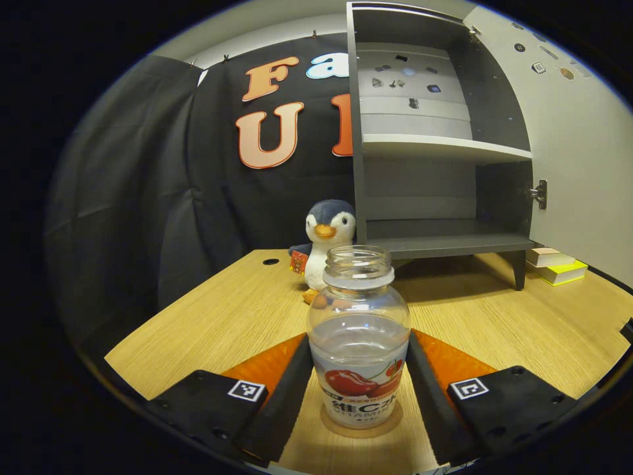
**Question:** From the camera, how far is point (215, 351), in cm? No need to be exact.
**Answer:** 28

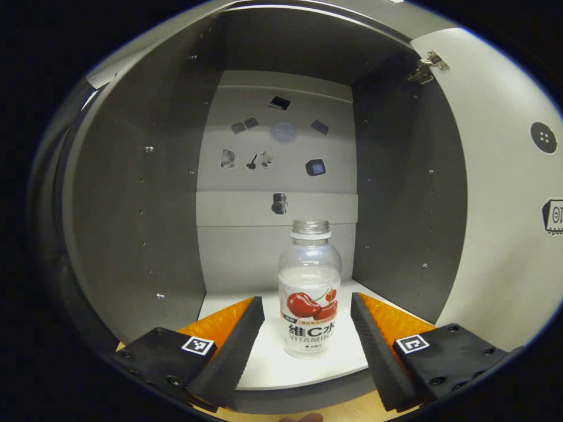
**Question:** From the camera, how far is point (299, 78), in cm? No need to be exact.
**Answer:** 39

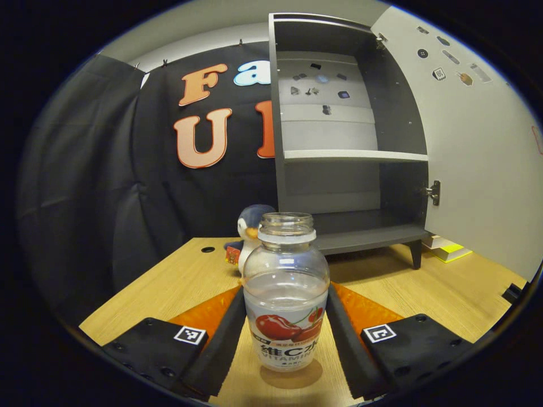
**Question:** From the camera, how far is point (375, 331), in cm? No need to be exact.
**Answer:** 6

